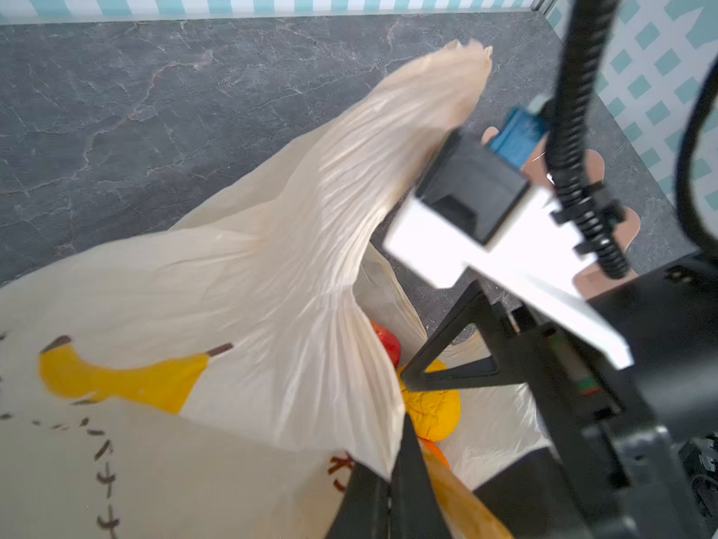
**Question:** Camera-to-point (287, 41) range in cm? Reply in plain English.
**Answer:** Point (287, 41) is at a depth of 42.2 cm.

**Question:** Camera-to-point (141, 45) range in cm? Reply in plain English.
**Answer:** Point (141, 45) is at a depth of 37.2 cm.

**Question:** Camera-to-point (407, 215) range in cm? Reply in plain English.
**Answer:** Point (407, 215) is at a depth of 9.5 cm.

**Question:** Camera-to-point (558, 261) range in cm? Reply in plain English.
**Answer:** Point (558, 261) is at a depth of 9.2 cm.

